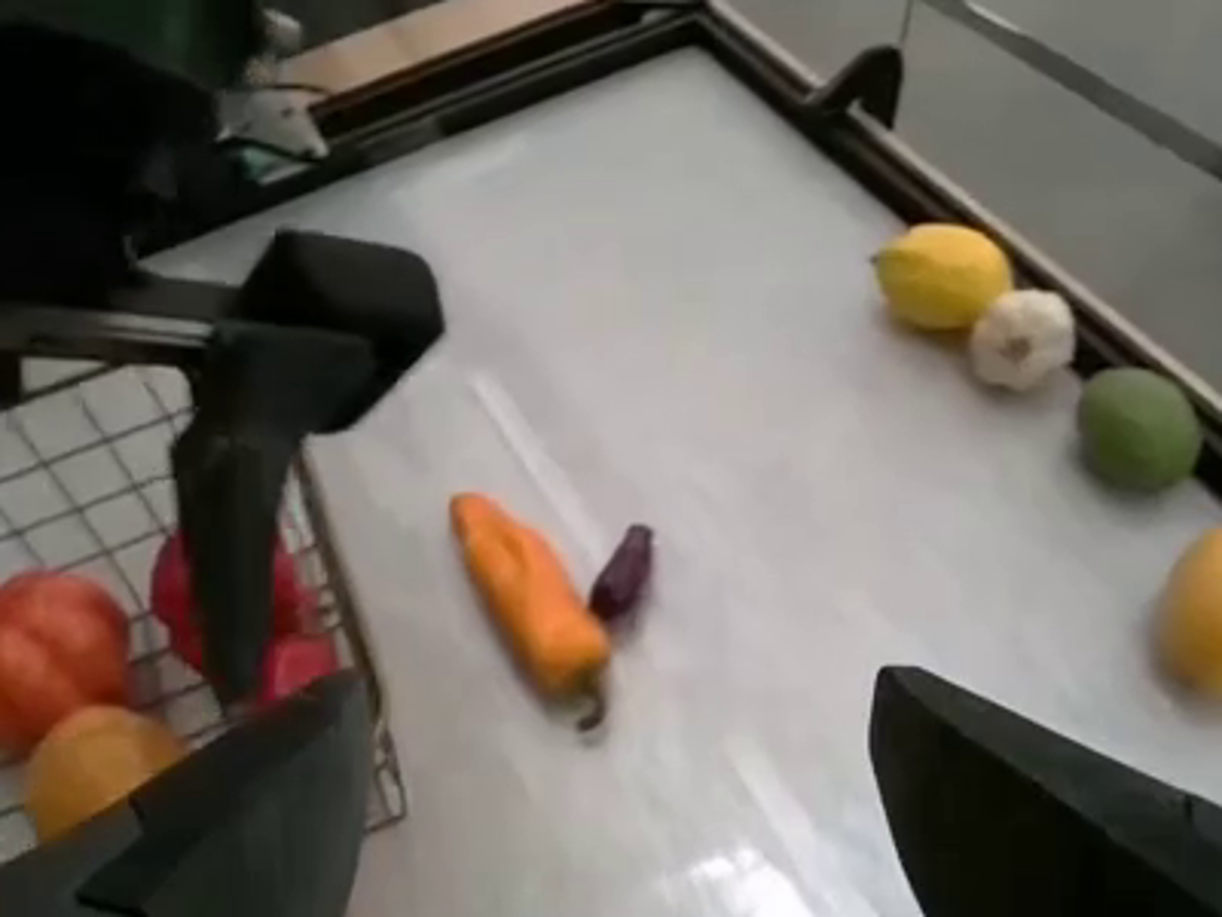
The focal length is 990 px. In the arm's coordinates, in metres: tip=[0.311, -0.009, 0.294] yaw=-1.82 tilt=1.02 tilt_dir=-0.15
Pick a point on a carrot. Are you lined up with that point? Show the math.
Carrot: at (526, 591)
Where the gripper would land, going straight down: below the picture
Error right in the picture ≈ -0.058 m
Error up in the picture ≈ 0.203 m
Picture right, in the arm's axes = (cos(yaw), sin(yaw)) = (cos(-1.82), sin(-1.82)) = (-0.247, -0.969)
Picture up, in the arm's axes = (-sin(yaw), cos(yaw)) = (0.969, -0.247)
Move = error right · picture right + error up · picture up = -0.058 · (-0.247, -0.969) + 0.203 · (0.969, -0.247) = (0.211, 0.006) m
New position = tip + move = (0.311, -0.009) + (0.211, 0.006) = (0.522, -0.003) m
Distance to move = √(0.211² + 0.006²) = 0.211 m
Lined up (within 0.02 m)? 0.211 ≥ 0.02, so no
